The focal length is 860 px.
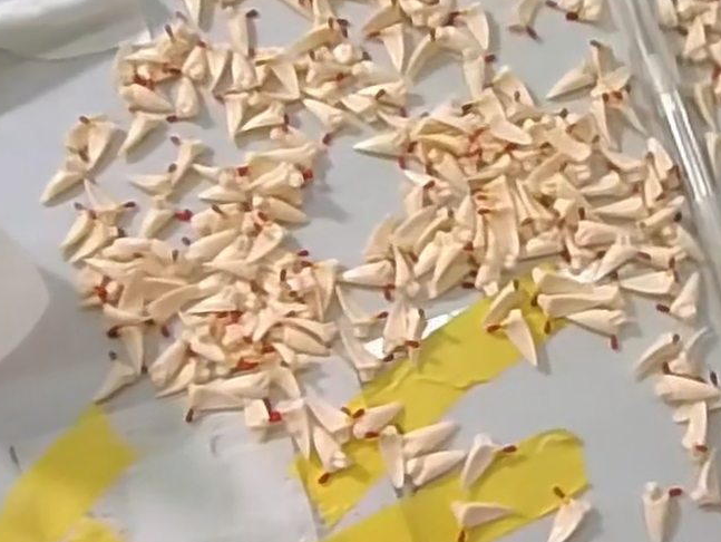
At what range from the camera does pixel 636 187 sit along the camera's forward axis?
0.251 meters

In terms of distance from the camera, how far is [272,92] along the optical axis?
0.863 ft

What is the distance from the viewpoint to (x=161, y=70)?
268mm

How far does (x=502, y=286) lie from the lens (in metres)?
0.243

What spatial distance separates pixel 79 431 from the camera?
0.238m

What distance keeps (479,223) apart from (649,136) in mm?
59

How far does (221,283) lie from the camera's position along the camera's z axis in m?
0.246

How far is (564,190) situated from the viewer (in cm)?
25.0

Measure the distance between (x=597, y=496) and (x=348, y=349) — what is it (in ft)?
0.258

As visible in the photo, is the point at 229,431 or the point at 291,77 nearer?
the point at 229,431

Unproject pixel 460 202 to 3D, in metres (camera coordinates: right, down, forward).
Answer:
(0.030, -0.020, 0.253)

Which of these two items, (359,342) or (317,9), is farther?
(317,9)

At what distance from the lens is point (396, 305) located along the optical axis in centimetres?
24.5

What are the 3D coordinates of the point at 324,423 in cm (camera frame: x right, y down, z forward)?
(-1.0, 4.1, 23.0)

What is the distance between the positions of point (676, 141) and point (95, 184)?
0.173m

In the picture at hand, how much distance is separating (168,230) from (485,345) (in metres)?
0.099

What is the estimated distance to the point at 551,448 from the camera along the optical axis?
231 mm

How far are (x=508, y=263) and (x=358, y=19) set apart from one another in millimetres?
94

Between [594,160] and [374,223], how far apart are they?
68 millimetres

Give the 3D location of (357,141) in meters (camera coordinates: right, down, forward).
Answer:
(-0.001, -0.040, 0.263)

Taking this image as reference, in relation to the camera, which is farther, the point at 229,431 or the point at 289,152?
the point at 289,152
